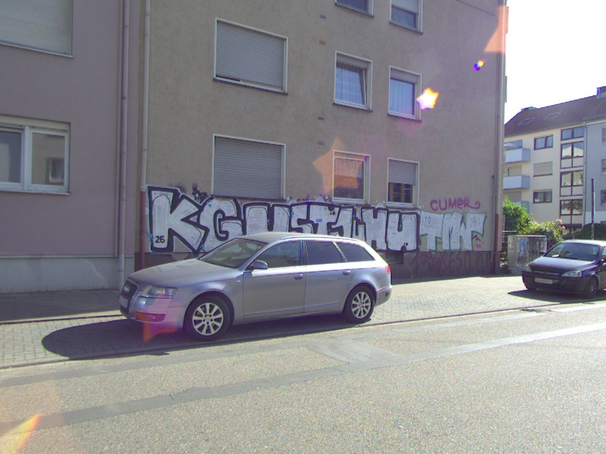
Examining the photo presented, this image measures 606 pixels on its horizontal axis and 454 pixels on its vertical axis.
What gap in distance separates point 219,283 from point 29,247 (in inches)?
194

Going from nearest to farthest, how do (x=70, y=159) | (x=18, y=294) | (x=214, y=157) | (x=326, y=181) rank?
(x=18, y=294) < (x=70, y=159) < (x=214, y=157) < (x=326, y=181)

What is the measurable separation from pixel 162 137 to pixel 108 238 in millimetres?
2545

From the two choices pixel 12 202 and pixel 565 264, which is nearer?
pixel 12 202

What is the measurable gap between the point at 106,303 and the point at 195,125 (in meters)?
4.73

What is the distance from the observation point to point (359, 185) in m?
14.2

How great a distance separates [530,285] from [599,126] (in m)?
40.2

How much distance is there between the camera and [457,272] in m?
16.2

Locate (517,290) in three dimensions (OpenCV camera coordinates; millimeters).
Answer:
(5615, 1609, 12400)

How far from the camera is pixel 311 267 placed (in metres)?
7.34

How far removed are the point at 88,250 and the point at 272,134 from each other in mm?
5395

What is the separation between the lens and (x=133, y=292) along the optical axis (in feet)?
20.0

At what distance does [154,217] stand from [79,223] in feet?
5.35

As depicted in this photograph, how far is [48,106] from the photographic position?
8.97 meters

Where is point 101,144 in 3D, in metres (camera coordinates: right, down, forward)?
(-4.34, -1.70, 9.51)

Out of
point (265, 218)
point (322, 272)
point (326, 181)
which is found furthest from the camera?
point (326, 181)

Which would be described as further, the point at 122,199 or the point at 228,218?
the point at 228,218

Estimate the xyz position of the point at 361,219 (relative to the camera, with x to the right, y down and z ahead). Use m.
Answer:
(1.71, -0.20, 13.68)

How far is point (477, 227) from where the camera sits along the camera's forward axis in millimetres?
16982

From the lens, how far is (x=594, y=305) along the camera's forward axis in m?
10.3

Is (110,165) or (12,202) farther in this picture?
(110,165)

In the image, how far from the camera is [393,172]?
48.2ft

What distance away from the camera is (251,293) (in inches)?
262
